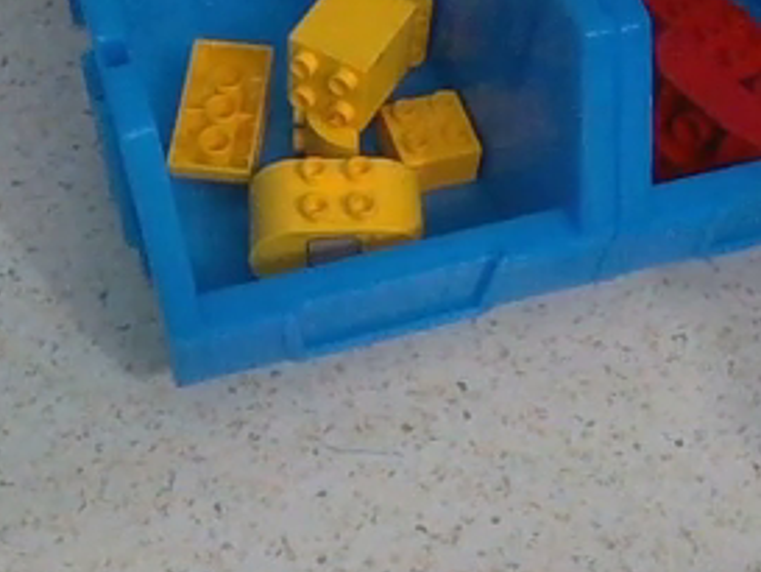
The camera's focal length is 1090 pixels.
If the orange-yellow plastic brick located at [221, 126] marks the destination, how far should the yellow brick located at [349, 43] travel left/right, up/down and forward/back as the camera sees it? Give it in centimeters. Answer: 4.8 cm to the left, 2.0 cm down, 3.7 cm forward
Does the width of the orange-yellow plastic brick located at [221, 126] exceed 2 cm? Answer: yes
